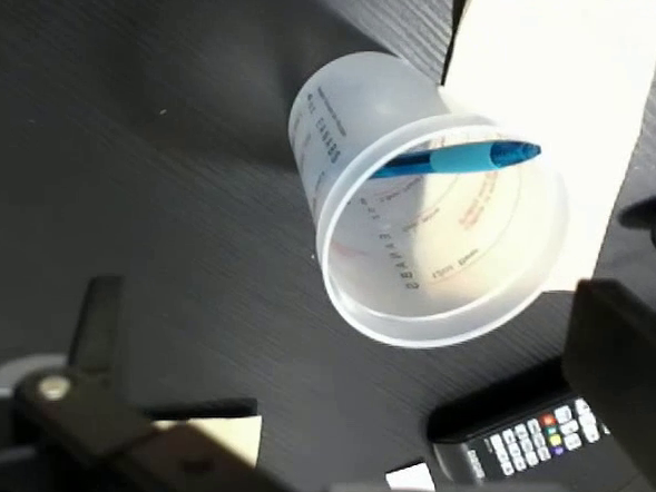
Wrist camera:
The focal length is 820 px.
In this image, which is closer: point 222,157 or point 518,430? Answer in JSON.
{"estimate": "point 222,157"}
In this image, which is closer: point 217,240 or the pen @ 459,158? Answer in JSON.
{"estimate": "pen @ 459,158"}
In this image, which is closer: point 57,389 or point 255,128? Answer in JSON.
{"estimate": "point 57,389"}
How far off is point 649,39 from whoever took this picture? [centimetres] Answer in JSON.
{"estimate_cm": 40.4}
Guess how far point 586,154 is from the lens. [centimetres] Answer in JSON.
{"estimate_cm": 43.1}
